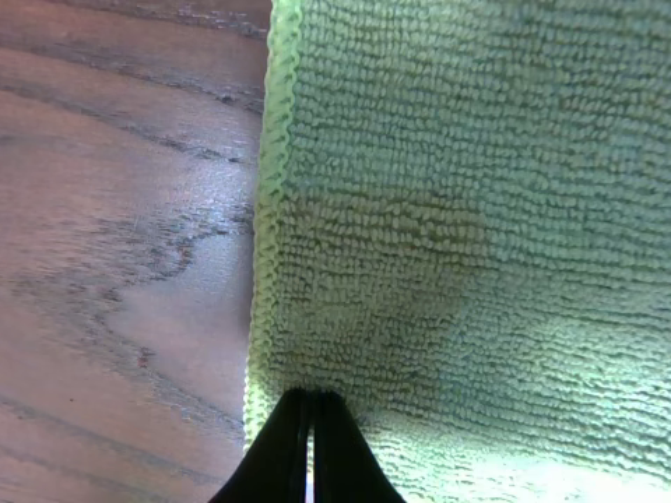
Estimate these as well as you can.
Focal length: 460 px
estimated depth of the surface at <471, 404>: 8.6 centimeters
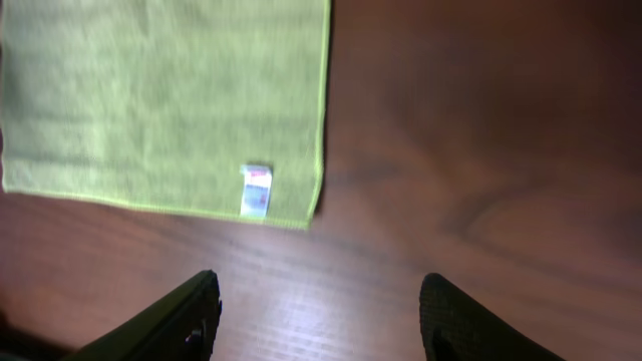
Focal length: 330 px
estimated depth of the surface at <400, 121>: 21.4 centimeters
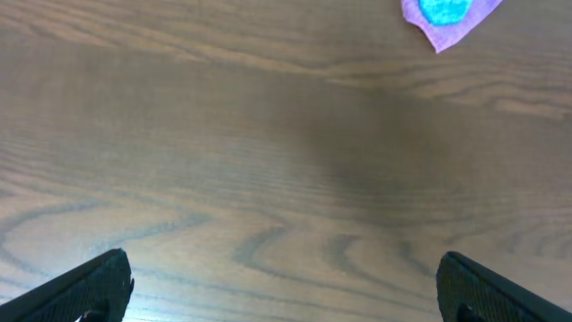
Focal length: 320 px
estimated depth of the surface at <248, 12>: 40.1 centimeters
